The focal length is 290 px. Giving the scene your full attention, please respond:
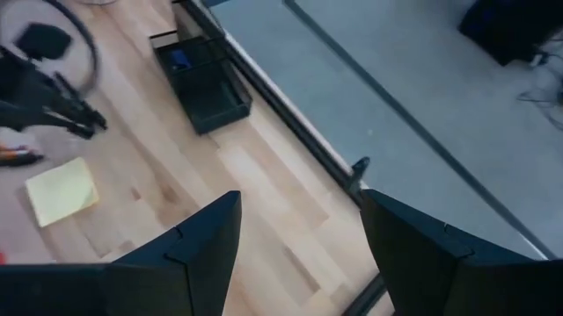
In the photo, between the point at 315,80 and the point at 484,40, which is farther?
the point at 484,40

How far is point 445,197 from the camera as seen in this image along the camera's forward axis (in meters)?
1.52

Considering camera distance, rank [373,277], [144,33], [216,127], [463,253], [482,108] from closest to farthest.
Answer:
1. [463,253]
2. [373,277]
3. [216,127]
4. [144,33]
5. [482,108]

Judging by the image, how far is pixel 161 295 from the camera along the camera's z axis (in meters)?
0.05

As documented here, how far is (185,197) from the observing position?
1.465ft

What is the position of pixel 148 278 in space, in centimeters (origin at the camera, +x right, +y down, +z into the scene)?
(-2.0, 1.9, 4.4)

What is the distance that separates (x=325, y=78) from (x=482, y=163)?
3.399ft

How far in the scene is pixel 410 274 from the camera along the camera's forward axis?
76 mm

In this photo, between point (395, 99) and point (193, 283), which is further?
point (395, 99)

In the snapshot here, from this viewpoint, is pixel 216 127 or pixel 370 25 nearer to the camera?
pixel 216 127

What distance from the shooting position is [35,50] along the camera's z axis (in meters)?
0.33

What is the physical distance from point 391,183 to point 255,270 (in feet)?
4.04

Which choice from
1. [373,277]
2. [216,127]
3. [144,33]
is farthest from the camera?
[144,33]

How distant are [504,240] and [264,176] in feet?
5.25

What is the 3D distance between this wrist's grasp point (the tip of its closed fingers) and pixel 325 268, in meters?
0.37

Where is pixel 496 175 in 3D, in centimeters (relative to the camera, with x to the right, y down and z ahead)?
(123.4, 10.5, 163.4)

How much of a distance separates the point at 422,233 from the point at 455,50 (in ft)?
7.91

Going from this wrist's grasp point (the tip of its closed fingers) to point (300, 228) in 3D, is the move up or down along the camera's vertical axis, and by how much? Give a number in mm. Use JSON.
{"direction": "down", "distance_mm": 95}

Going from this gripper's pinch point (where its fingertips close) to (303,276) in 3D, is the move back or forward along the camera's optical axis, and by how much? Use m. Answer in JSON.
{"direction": "forward", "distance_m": 0.323}

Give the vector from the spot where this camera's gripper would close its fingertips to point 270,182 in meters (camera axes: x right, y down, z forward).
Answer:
(-0.029, 0.023, 0.375)

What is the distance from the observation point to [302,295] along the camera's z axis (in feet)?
1.38

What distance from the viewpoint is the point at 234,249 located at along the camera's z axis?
94mm

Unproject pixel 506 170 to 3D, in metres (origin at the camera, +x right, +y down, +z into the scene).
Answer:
(1.313, 0.076, 1.664)

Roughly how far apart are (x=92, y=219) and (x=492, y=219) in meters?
1.80

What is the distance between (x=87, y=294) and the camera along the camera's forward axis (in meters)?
0.04

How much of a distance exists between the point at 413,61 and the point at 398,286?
2107 millimetres

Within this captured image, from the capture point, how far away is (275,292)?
16.38 inches
